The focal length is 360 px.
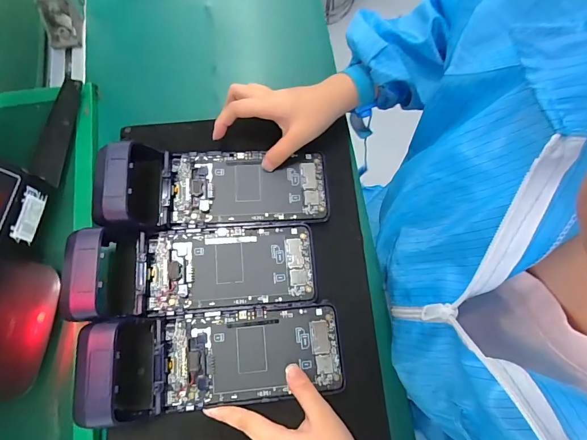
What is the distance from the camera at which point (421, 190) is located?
0.265 metres

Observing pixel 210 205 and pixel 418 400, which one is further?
pixel 210 205

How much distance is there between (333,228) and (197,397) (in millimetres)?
199

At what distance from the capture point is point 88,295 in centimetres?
29.9

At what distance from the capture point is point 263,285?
34.5 cm

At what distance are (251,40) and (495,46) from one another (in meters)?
0.369

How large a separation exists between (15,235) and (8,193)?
3.7 cm

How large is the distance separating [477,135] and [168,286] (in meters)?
0.282

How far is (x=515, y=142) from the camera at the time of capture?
20.5 centimetres

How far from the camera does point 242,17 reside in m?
0.491

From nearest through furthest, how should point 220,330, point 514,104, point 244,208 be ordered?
point 514,104 → point 220,330 → point 244,208

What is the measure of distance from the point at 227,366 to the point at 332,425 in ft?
0.334

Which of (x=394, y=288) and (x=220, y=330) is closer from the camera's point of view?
(x=394, y=288)

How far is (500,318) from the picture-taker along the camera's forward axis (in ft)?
0.736

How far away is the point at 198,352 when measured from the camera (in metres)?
0.320

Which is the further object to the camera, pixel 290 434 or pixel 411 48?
pixel 411 48

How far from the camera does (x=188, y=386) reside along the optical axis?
12.44 inches

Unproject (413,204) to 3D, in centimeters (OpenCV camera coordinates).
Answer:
(9.2, -1.2, 27.8)

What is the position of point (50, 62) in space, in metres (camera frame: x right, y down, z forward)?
(-0.294, -0.191, 0.436)

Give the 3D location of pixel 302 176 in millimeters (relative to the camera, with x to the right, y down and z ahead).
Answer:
(10, -46, 377)

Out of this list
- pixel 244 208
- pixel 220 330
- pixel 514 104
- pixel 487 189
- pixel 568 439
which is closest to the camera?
pixel 568 439

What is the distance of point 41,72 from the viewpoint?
435 millimetres

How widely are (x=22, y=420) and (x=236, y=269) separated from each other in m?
0.230
